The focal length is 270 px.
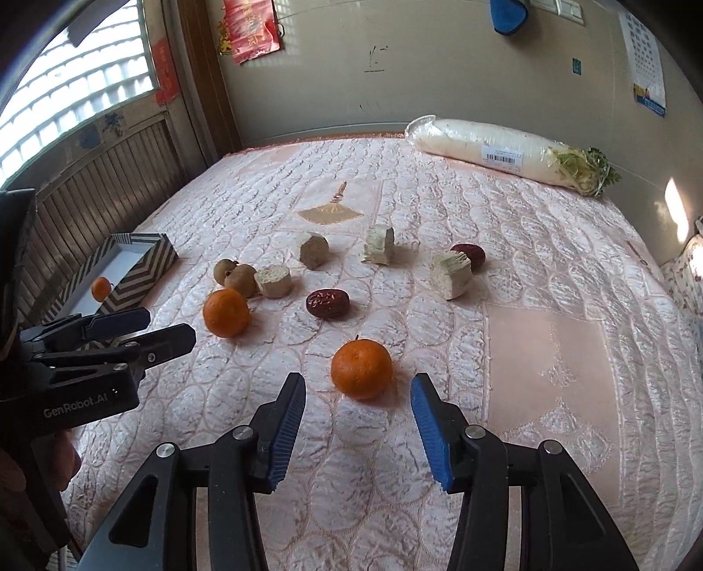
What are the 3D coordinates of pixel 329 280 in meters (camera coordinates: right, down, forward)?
(-0.018, -0.025, 0.209)

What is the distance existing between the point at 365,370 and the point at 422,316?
6.5 centimetres

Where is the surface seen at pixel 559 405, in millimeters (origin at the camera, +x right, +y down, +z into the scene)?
(119, 54, 116)

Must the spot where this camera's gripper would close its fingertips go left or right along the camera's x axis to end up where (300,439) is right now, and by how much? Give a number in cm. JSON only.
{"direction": "left", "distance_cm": 2.9}

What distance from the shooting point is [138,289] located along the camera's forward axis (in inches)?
8.76

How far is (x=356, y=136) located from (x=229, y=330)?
51.3 cm

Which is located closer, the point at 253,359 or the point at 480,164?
the point at 253,359

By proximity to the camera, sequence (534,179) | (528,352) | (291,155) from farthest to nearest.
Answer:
1. (291,155)
2. (534,179)
3. (528,352)

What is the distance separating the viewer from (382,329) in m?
0.173

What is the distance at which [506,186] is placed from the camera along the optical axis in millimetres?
286

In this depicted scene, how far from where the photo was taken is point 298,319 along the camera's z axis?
18.6cm

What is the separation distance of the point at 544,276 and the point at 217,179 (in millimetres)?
559

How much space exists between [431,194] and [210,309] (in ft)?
0.842

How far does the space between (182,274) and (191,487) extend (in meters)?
0.247

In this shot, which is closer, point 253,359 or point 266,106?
point 253,359

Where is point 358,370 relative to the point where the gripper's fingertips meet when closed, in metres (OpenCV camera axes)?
(0.001, -0.008, 0.001)

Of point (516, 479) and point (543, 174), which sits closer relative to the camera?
point (516, 479)

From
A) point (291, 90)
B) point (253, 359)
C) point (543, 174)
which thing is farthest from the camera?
point (291, 90)

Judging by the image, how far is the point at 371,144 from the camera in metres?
0.434

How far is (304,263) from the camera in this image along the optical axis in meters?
0.212

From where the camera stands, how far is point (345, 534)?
0.316ft

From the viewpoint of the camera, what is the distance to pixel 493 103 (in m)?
0.475

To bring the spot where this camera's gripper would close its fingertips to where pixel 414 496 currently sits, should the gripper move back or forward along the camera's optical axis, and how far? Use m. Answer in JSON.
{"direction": "back", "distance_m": 0.025}

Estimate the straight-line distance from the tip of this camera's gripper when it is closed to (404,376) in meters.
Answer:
0.034

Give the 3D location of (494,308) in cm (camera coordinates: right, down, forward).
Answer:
(9.8, -0.3, 16.9)

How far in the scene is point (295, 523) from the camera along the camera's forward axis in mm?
101

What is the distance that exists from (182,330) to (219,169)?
537mm
